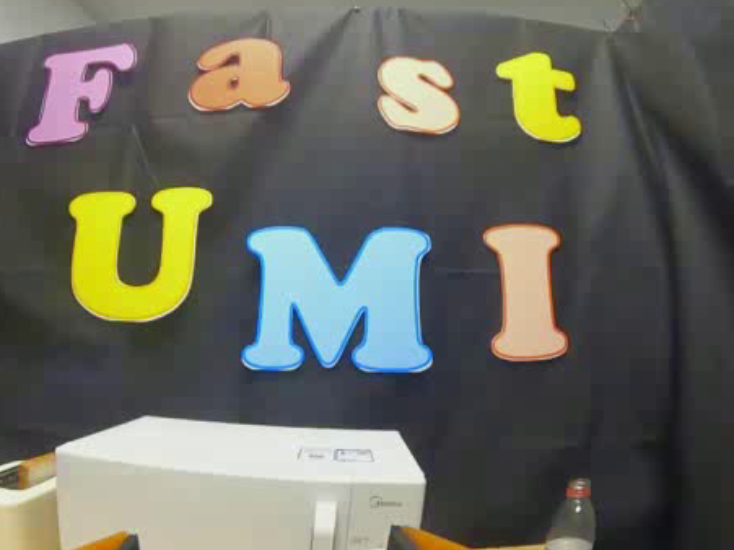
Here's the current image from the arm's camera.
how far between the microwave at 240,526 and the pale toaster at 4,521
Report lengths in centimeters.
about 28.6 cm
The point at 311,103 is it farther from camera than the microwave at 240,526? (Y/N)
Y
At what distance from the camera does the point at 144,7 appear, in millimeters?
about 2298 mm
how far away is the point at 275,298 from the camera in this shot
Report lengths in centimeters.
about 95.7 cm
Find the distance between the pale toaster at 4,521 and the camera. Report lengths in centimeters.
about 43.4 cm
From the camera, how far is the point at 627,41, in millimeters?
about 1142 mm
